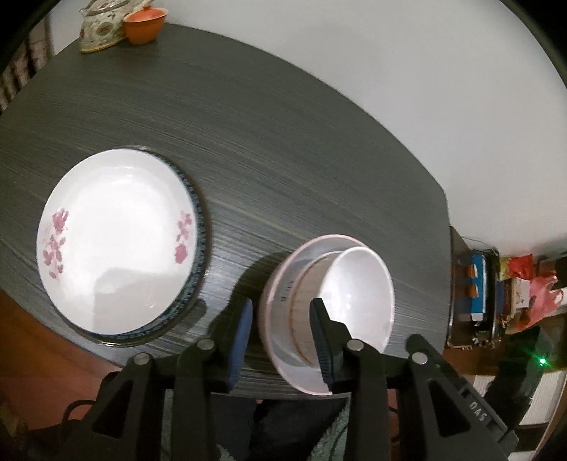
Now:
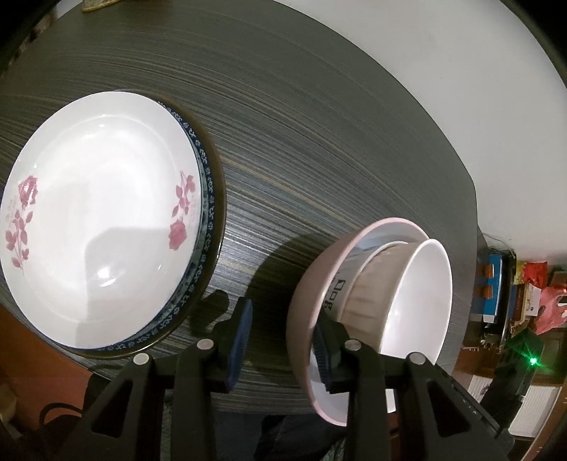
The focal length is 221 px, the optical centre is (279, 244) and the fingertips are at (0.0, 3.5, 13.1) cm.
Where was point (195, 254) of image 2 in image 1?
[193, 266]
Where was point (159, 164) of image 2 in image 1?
[165, 205]
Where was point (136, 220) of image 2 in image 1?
[149, 243]
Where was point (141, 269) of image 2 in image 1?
[155, 277]
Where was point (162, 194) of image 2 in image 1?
[168, 225]
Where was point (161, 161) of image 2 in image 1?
[167, 203]
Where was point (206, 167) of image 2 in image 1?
[198, 207]
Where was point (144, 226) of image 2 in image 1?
[155, 247]
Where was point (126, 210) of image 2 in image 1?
[140, 236]
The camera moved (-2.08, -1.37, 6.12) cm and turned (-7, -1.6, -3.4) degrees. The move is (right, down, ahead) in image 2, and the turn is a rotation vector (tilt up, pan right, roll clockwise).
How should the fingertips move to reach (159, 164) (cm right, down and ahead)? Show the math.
Match in image 1: (165, 205)
Lens distortion: too large to triangulate
Estimated depth ~ 12.3 cm
Right of the camera ~ -8.0 cm
Down from the camera ~ -5.3 cm
Offset = (right, down, depth) - fingertips = (-8.0, -5.3, 12.3) - (0.0, 3.5, 13.1) = (-8.0, -8.8, -0.8) cm
Between the fingers? no
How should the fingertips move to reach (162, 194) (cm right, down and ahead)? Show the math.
Match in image 1: (168, 225)
Lens distortion: too large to triangulate
Estimated depth ~ 12.7 cm
Right of the camera ~ -7.7 cm
Down from the camera ~ -3.3 cm
Offset = (right, down, depth) - fingertips = (-7.7, -3.3, 12.7) - (0.0, 3.5, 13.1) = (-7.7, -6.8, -0.4) cm
Between the fingers? no
